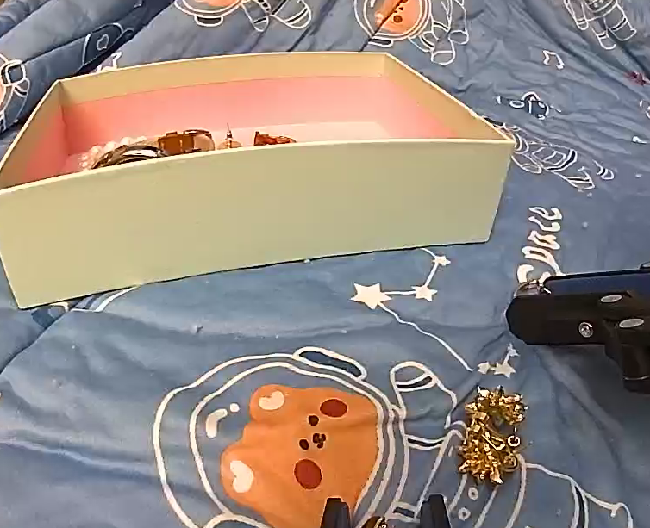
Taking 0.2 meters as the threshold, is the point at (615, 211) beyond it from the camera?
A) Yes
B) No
A)
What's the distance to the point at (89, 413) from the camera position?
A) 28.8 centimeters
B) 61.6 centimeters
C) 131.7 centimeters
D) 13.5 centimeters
D)
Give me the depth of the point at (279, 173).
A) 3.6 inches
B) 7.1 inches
B)
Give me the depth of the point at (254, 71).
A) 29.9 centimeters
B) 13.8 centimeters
A)
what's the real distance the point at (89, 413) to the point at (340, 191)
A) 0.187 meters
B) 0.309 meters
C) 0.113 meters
C)
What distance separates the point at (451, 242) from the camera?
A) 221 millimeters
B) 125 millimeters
A)
